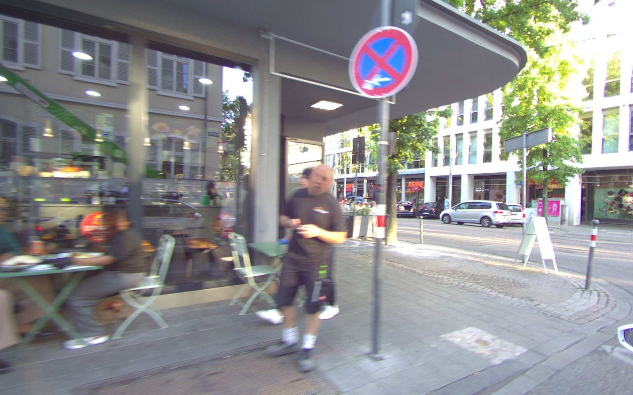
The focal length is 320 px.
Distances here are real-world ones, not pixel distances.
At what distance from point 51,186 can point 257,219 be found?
23.6 ft

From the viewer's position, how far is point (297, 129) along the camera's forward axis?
7.16 metres

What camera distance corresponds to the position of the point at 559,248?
11.4 metres

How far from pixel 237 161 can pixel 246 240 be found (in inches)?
48.9

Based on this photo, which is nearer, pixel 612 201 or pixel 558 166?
pixel 558 166

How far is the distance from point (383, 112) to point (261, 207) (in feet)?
7.14

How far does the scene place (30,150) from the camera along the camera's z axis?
11.9 metres

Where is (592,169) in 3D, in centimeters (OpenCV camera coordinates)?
(2062, -220, 2442)

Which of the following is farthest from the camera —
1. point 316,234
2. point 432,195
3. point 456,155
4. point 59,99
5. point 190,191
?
point 432,195

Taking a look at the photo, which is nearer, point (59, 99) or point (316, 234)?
point (316, 234)

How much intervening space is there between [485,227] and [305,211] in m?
18.4

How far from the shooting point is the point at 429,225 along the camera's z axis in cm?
1850

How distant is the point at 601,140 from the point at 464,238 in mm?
16286

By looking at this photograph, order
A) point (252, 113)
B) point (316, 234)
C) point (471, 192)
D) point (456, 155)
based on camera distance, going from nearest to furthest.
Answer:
point (316, 234)
point (252, 113)
point (456, 155)
point (471, 192)

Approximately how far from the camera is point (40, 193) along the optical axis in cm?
799

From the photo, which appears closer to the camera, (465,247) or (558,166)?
(465,247)

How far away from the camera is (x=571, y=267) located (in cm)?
782

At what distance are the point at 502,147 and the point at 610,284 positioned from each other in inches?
161

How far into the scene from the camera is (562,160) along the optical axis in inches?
895

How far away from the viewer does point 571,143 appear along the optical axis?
2244cm

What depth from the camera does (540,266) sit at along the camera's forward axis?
685cm

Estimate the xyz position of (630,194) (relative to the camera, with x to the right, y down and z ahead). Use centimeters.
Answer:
(2171, -36, 2260)

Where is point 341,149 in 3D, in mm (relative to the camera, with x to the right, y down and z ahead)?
(3115, -6687, 44537)
